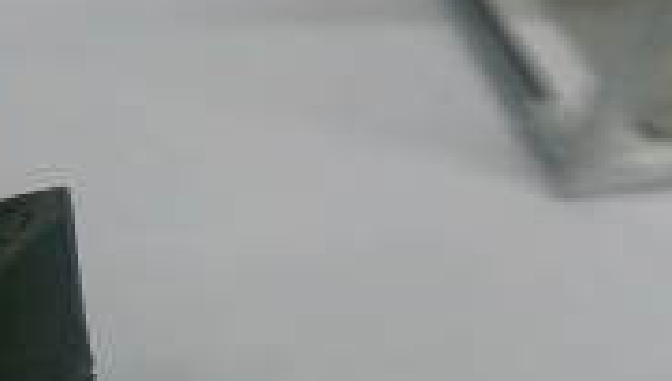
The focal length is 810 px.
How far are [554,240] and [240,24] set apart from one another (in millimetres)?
110

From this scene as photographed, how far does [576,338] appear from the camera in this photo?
165 millimetres

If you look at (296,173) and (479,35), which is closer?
(296,173)

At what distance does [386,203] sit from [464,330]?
0.127 ft

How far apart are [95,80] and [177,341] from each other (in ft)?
0.28

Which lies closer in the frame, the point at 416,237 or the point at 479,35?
the point at 416,237

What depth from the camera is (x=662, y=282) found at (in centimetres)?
17.7

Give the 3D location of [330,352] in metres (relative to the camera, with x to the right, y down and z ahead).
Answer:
(-0.001, 0.032, 0.159)

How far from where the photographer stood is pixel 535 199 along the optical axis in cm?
19.5

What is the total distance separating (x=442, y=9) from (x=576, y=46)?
0.140 feet

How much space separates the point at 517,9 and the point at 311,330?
138mm

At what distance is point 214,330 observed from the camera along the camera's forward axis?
161 mm

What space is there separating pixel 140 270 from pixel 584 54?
5.66 inches

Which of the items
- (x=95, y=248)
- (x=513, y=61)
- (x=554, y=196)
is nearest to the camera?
(x=95, y=248)

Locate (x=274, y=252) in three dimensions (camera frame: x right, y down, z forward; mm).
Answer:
(-13, 13, 176)

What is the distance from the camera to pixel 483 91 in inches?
8.78

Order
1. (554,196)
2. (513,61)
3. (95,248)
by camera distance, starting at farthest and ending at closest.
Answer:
(513,61) → (554,196) → (95,248)

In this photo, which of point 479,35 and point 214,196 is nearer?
point 214,196

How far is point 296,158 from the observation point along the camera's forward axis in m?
0.20

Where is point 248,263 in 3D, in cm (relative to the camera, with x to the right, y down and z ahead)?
(-1.8, 1.5, 17.4)

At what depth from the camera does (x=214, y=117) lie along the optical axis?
0.21 meters

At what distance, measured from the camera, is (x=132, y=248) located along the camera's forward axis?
0.572 ft

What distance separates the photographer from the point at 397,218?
186 mm
